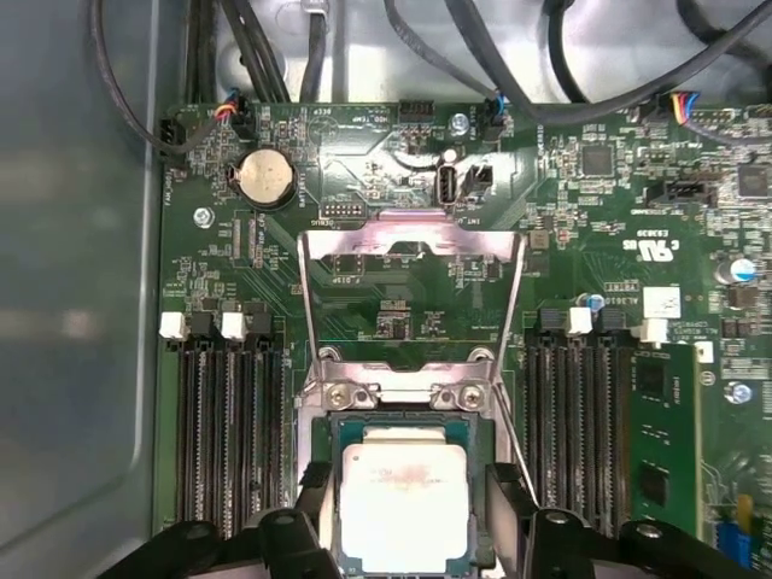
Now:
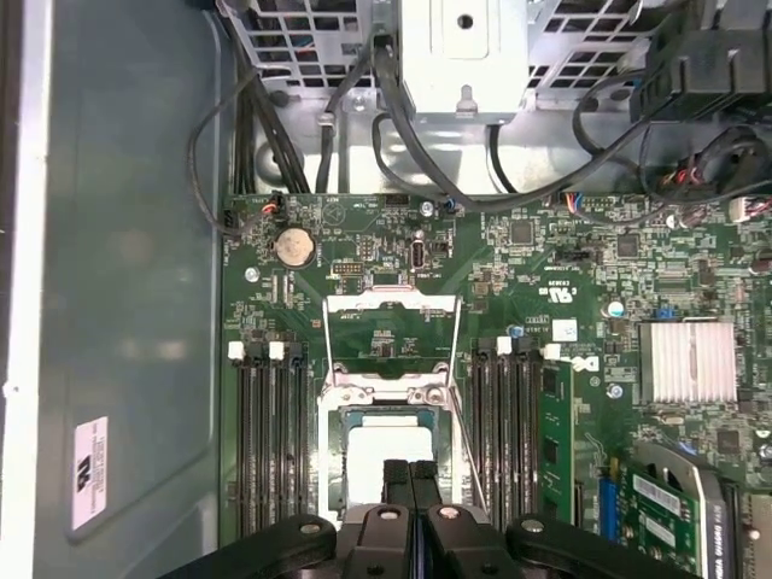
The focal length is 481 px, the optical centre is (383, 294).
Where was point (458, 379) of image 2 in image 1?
[506, 372]
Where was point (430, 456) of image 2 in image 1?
[463, 488]
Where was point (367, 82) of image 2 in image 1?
out of view
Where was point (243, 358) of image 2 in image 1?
[184, 338]
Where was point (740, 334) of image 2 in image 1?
out of view
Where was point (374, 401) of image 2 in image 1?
[381, 404]
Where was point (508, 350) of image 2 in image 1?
[586, 328]
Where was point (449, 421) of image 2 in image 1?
[492, 436]
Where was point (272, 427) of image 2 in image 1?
[229, 441]
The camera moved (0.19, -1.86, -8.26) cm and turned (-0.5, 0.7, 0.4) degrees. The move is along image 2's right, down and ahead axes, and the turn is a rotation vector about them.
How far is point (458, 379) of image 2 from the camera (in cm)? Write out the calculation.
Same point in image 1: (506, 372)
Lens distortion: small
With the camera's turn undone = (506, 372) rotated by (0.5, -0.7, -0.4) degrees = (500, 367)
Shift in x = 500 - 458 = 42 px
Pixels from centre = 500 - 383 = 117 px
Depth = (focal length × move right - pixels from centre × move ahead) / shift = (481 × 0.19 - 117 × (-8.26)) / 42 = (91.39 - (-966.42)) / 42 = 1057.81 / 42 = 25.2 cm
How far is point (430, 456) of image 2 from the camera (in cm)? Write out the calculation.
Same point in image 1: (463, 488)
Lens distortion: small
With the camera's turn undone = (463, 488) rotated by (0.5, -0.7, -0.4) degrees = (458, 482)
Shift in x = 458 - 430 = 28 px
Pixels from centre = 458 - 383 = 75 px
Depth = (focal length × move right - pixels from centre × move ahead) / shift = (481 × 0.19 - 75 × (-8.26)) / 28 = (91.39 - (-619.5)) / 28 = 710.89 / 28 = 25.4 cm
